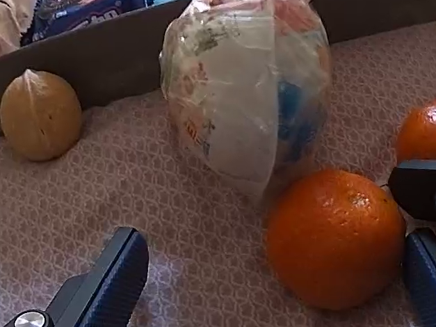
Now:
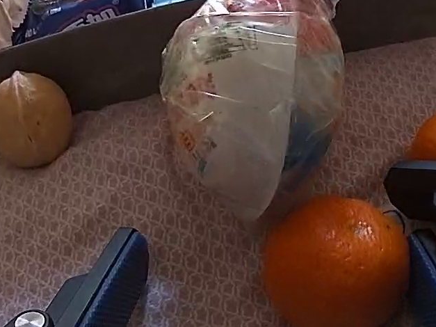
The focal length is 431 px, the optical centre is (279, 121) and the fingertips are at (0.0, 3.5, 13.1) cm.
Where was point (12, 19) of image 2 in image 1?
[19, 24]
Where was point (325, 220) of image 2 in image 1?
[324, 189]
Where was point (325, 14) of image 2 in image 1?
out of view
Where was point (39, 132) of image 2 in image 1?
[51, 125]
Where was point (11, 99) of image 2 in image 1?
[24, 96]
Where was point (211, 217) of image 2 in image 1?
[215, 198]
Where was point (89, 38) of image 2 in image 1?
[93, 39]
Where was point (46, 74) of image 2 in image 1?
[55, 72]
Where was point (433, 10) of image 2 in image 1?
out of view
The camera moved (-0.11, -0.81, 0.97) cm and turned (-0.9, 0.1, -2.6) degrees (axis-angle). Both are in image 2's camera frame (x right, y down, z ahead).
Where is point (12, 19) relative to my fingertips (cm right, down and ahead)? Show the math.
Match in image 1: (19, 24)
Lens distortion: large, but it mostly cancels out here
Without the rotation = (19, 24) rotated by (0.9, -0.1, 2.6) degrees = (22, 5)
Shift in y = 5 − 19 = -14 px
Pixels from centre = 5 − 121 = -116 px
Depth = (focal length × move down − pixels from centre × move ahead) / shift = (431 × (-0.81) − (-116) × 0.97) / (-14) = (-349.11 − (-112.52)) / (-14) = -236.59 / (-14) = 16.9 cm
Right of the camera ≈ -12.5 cm
Down from the camera ≈ -4.8 cm
From the fingertips = (right, down, depth) − fingertips = (-12.5, -4.8, 16.9) − (0.0, 3.5, 13.1) = (-12.5, -8.3, 3.8) cm
Between the fingers? no
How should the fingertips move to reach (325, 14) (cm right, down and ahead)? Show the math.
Match in image 1: out of view, so can't triangulate
Depth ≈ 11.2 cm
Right of the camera = (x − centre x) × depth / focal length = (325 − 279) × 11.2 / 431 = 1.2 cm
Down from the camera = (y − centre y) × depth / focal length = (14 − 121) × 11.2 / 431 = -2.8 cm
From the fingertips = (right, down, depth) − fingertips = (1.2, -2.8, 11.2) − (0.0, 3.5, 13.1) = (1.2, -6.3, -1.9) cm
Between the fingers? no
